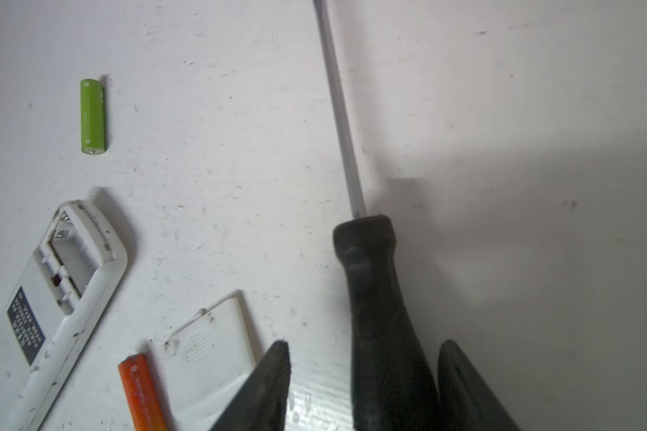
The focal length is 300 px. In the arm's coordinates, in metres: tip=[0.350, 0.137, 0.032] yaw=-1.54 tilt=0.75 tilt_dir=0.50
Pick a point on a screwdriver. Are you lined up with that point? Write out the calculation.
Screwdriver: pixel (393, 394)
Spot straight below the gripper: (360, 355)
Offset right in the image ≈ 0.012 m
Offset up in the image ≈ -0.005 m
Image right, in the arm's axes = (cos(yaw), sin(yaw)) = (cos(-1.54), sin(-1.54)) = (0.031, -1.000)
Image up, in the arm's axes = (-sin(yaw), cos(yaw)) = (1.000, 0.031)
Move = offset right · image right + offset up · image up = 0.012 · (0.031, -1.000) + (-0.005) · (1.000, 0.031) = (-0.005, -0.012) m
New position = tip + move = (0.350, 0.137) + (-0.005, -0.012) = (0.345, 0.125) m
Distance to move = √((-0.005)² + (-0.012)²) = 0.013 m
Lined up (within 0.02 m)? 0.013 < 0.02, so yes
